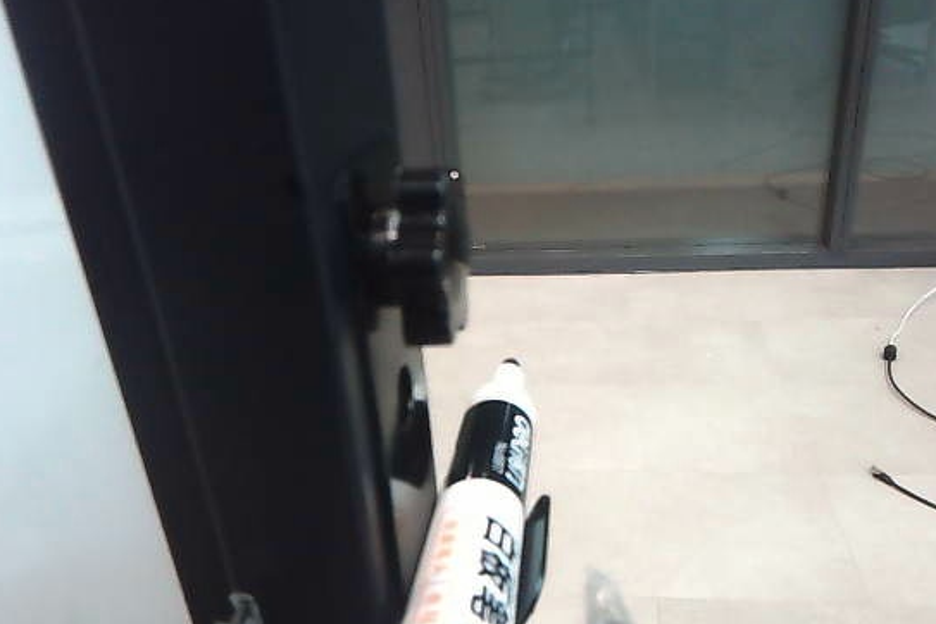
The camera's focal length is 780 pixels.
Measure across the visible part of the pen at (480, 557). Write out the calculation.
Actual span ≈ 1.9 cm
Edge pixels: (426, 542), (544, 575)
Span in the image = sqrt((544 - 426)^2 + (575 - 542)^2) = 123 px
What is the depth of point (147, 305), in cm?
8.8
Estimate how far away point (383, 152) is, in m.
0.10
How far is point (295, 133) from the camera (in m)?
0.07
